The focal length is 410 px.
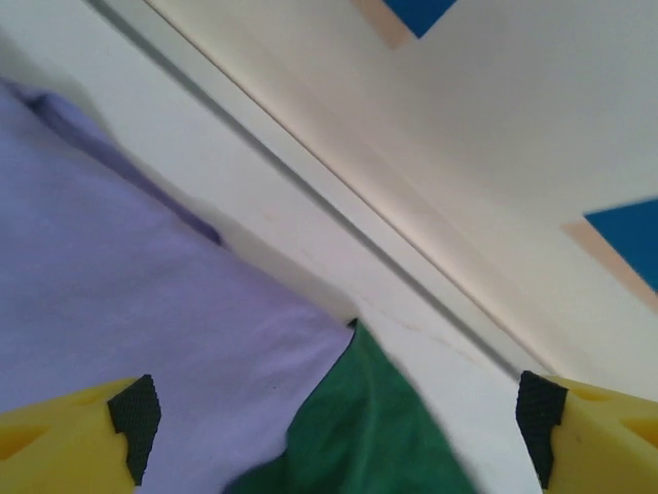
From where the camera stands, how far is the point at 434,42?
18.5cm

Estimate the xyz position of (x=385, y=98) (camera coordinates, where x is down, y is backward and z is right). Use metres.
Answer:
(-0.084, -0.230, 0.032)

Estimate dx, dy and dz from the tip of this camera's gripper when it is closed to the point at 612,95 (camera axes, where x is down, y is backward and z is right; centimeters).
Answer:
(-9.4, -6.4, 11.0)

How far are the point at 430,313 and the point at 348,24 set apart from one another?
21.0 cm

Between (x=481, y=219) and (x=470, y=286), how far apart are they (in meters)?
0.081

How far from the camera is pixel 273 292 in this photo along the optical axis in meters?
0.251

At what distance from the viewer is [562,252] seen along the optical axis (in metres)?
0.241

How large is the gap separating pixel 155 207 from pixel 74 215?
0.041 m

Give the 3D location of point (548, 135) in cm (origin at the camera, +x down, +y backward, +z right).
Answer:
(-5.2, -18.7, 10.2)

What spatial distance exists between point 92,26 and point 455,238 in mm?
281

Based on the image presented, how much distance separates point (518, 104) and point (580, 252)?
0.337 ft

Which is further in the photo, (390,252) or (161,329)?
(390,252)

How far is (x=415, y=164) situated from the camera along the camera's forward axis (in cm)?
25.7

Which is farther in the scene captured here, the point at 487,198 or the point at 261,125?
the point at 261,125

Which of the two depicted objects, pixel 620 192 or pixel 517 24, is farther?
pixel 620 192

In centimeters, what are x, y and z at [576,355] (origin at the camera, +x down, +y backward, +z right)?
(8.7, -32.0, 19.7)

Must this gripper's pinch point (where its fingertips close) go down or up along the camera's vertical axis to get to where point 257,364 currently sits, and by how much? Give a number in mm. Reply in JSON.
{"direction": "down", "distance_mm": 36}

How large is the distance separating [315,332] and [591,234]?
168 mm

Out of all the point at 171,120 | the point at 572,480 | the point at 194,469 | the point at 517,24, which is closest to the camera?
the point at 572,480

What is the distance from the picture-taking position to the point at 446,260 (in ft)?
1.042

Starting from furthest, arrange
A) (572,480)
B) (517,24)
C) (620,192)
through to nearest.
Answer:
(620,192) → (517,24) → (572,480)

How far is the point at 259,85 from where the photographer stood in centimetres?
28.7

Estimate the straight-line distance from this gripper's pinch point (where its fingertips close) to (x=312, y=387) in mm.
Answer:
167

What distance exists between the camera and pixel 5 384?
0.642 feet

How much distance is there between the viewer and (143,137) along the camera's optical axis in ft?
0.837

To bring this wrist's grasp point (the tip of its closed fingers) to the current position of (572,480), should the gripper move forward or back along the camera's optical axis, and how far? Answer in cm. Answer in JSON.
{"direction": "back", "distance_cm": 1.9}

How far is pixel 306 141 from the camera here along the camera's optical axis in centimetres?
29.9
